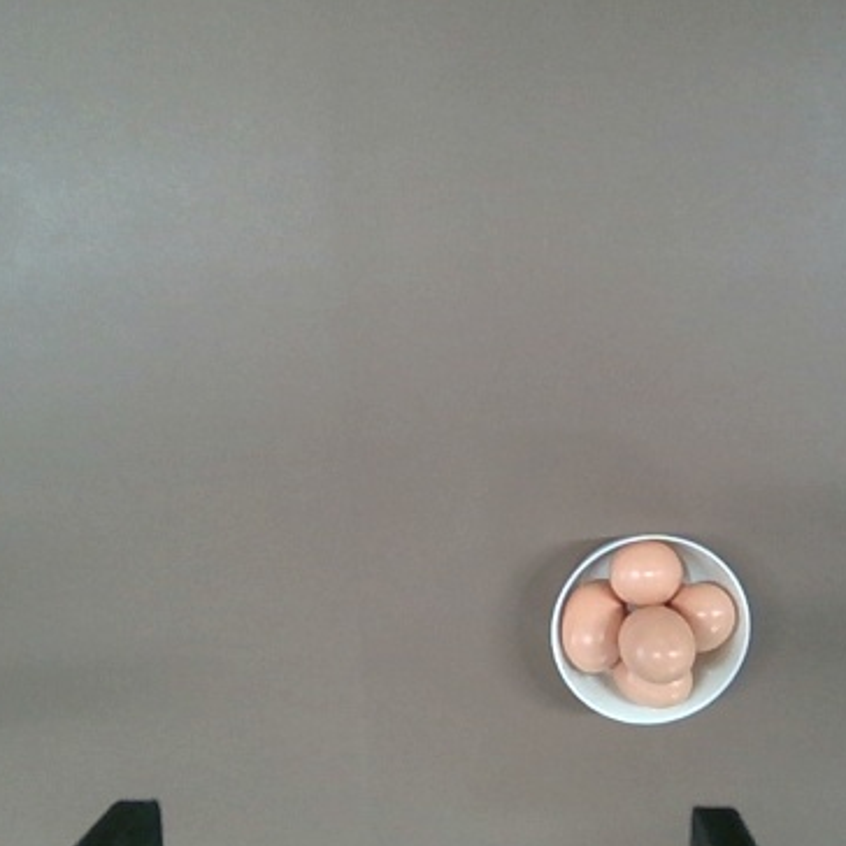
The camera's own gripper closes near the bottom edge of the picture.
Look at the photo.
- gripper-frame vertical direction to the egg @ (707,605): Down.
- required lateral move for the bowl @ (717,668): Right.
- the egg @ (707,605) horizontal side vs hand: Right.
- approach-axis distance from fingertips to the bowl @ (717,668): 37 cm.
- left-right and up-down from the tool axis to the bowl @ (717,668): Right: 15 cm / down: 9 cm.
